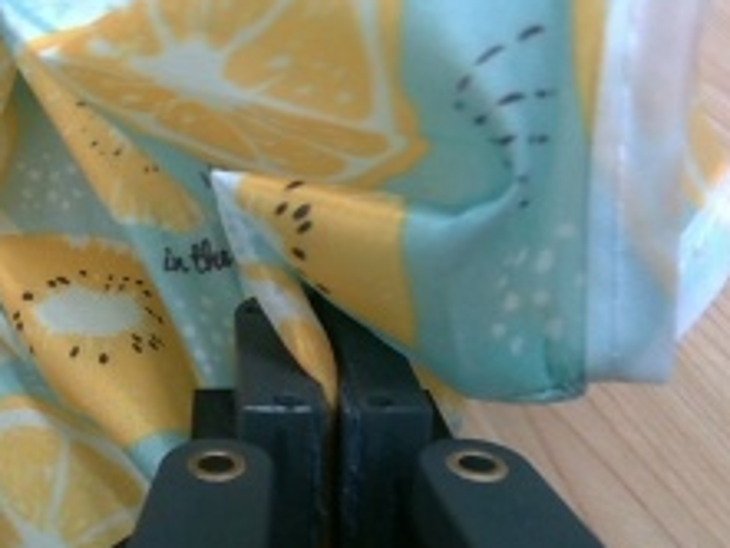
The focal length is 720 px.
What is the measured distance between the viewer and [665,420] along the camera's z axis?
0.172m

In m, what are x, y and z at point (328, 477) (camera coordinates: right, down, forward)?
(-0.004, 0.024, 0.084)

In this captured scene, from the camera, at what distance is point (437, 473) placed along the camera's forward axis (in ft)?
0.235

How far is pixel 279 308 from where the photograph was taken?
3.65 inches

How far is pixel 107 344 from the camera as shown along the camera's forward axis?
0.382 ft

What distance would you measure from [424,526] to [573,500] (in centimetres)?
9.6

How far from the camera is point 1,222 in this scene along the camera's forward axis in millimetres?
127

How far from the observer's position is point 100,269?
12.8cm

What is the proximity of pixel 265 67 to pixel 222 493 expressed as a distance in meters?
0.048

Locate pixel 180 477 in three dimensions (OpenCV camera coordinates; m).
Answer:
(-0.018, 0.020, 0.067)

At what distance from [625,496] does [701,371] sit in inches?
1.64

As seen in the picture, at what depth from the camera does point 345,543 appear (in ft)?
0.270

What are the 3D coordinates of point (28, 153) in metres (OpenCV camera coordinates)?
(-0.065, -0.023, 0.130)

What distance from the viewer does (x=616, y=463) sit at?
162mm

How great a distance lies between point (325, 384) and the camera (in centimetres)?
8.6
